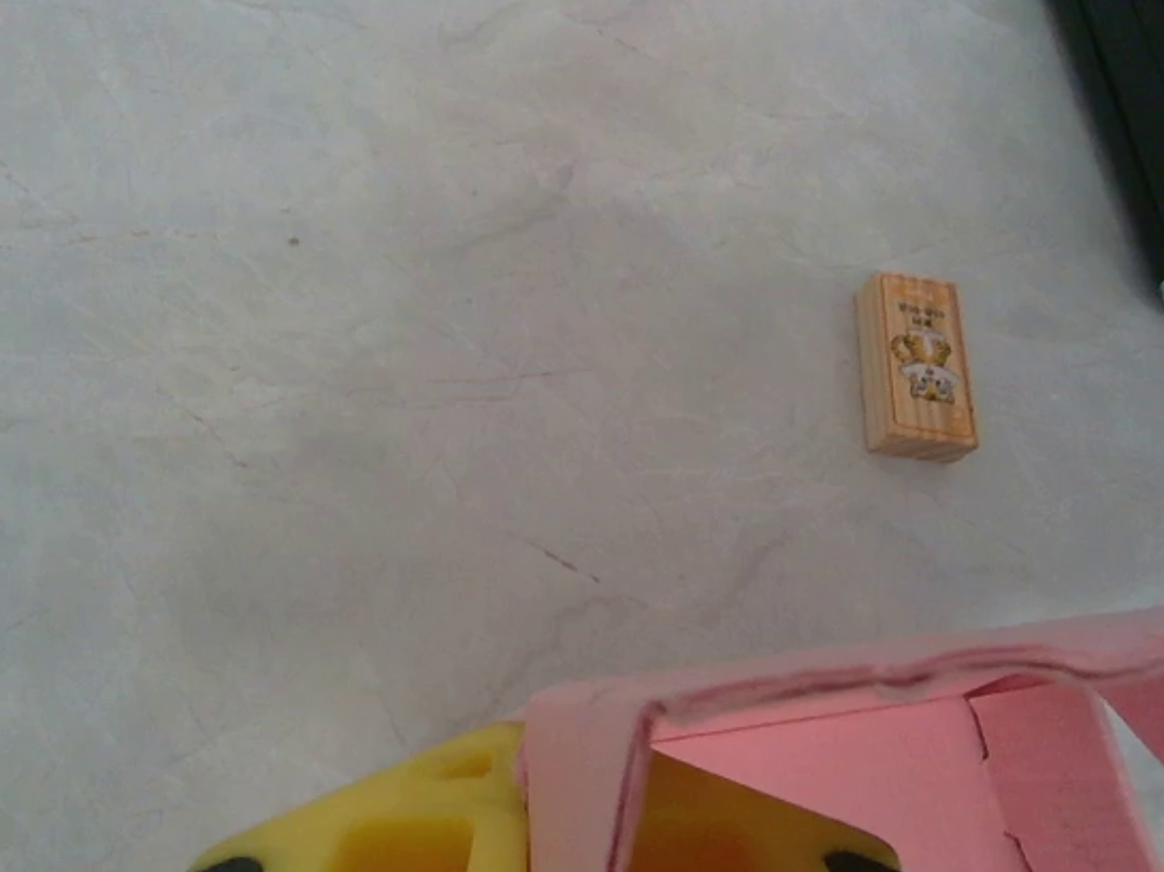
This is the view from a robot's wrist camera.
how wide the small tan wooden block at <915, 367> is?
3.1 cm

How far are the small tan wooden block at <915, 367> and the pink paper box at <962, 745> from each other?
11.1 cm

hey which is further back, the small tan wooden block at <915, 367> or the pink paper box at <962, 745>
the small tan wooden block

